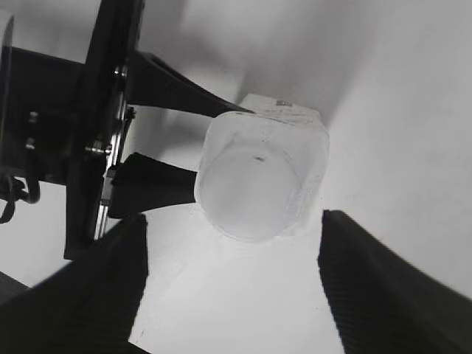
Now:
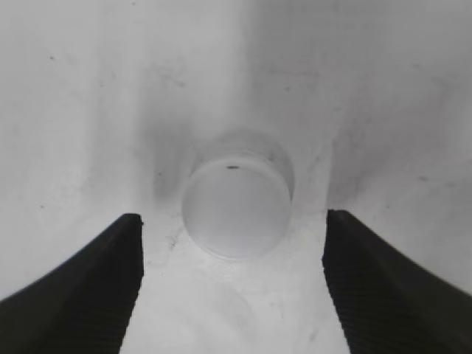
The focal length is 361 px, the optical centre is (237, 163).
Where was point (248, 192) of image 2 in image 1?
[454, 240]
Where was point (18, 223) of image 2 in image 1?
[319, 210]
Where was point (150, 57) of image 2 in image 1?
[440, 162]
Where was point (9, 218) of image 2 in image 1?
[316, 206]
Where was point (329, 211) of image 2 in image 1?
on the gripper
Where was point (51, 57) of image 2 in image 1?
[389, 144]
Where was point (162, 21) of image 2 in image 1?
[456, 150]
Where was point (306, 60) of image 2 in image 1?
out of view
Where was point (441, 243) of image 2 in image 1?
out of view
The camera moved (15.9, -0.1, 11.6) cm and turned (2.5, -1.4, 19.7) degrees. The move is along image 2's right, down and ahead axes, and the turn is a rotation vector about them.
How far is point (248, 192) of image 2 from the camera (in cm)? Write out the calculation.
Same point in image 1: (454, 240)
Lens distortion: small
Corrected for the turn = (454, 240) rotated by (-2.5, 1.4, -19.7) degrees = (484, 176)
Shift in x = 484 − 248 = 236 px
Pixels from centre = 484 − 237 = 247 px
Depth = (focal length × move right − pixels from centre × move ahead) / shift = (361 × 15.9 − 247 × 11.6) / 236 = (5739.9 − 2865.2) / 236 = 2874.7 / 236 = 12.2 cm
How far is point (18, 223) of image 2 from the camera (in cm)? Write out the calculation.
Same point in image 1: (319, 210)
Lens distortion: small
Corrected for the turn = (319, 210) rotated by (-2.5, 1.4, -19.7) degrees = (342, 194)
Shift in x = 342 − 18 = 324 px
Pixels from centre = 342 − 237 = 105 px
Depth = (focal length × move right − pixels from centre × move ahead) / shift = (361 × 15.9 − 105 × 11.6) / 324 = (5739.9 − 1218) / 324 = 4521.9 / 324 = 14.0 cm
